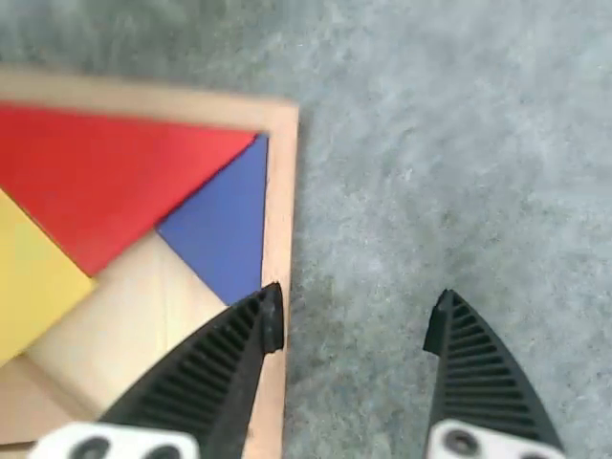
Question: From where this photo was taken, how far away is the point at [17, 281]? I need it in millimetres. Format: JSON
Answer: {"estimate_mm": 127}

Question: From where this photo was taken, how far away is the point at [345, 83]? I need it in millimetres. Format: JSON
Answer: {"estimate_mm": 162}

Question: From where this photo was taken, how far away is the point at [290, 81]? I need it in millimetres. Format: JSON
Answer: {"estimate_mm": 157}

